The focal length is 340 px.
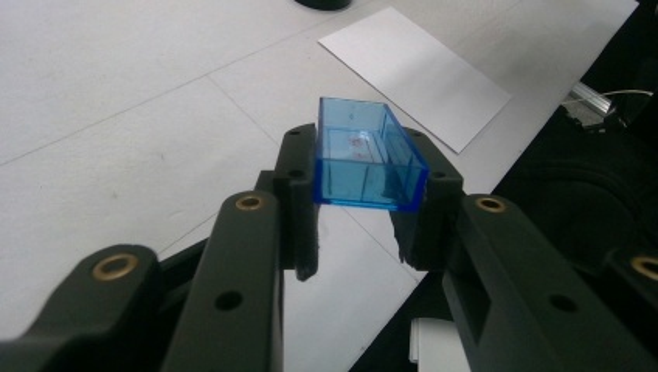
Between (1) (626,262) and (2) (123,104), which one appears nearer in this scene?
(1) (626,262)

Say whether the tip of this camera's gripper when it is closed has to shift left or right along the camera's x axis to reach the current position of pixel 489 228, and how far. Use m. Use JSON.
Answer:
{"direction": "right", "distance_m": 0.029}

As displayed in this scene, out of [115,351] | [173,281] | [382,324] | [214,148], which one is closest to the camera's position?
[115,351]

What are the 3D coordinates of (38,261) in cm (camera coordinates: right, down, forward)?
(-13.8, 3.6, 15.9)

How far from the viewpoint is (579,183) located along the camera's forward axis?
0.252m

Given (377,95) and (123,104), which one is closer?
(123,104)

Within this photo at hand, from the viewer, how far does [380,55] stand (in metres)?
0.292

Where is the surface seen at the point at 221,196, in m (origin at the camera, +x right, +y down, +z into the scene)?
(-0.063, 0.006, 0.196)

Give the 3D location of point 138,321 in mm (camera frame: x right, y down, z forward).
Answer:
(-30, 22, 53)

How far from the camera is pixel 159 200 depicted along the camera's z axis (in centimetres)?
18.6

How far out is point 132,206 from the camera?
181 mm

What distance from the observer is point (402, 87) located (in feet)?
0.907

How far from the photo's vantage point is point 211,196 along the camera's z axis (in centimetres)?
19.4

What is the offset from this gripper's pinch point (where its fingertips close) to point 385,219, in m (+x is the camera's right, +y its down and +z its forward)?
(0.031, 0.025, 0.104)

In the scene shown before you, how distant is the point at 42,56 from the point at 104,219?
130 mm

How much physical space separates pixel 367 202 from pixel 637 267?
0.056m

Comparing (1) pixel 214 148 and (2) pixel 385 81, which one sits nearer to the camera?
(1) pixel 214 148

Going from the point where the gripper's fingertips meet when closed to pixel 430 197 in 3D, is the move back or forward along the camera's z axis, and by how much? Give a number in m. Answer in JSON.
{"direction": "back", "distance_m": 0.021}

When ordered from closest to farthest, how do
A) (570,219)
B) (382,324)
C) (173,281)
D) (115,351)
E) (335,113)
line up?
(115,351), (173,281), (335,113), (382,324), (570,219)

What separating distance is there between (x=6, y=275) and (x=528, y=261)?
20.8 cm

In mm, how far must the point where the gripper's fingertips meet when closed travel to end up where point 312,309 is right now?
97

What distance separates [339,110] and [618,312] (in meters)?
0.102

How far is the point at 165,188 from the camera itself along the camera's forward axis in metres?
0.191

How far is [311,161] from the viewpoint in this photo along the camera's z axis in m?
0.093

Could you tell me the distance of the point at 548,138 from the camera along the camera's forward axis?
1.045ft

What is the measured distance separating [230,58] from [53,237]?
16.3 cm

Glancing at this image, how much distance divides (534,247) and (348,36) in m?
0.273
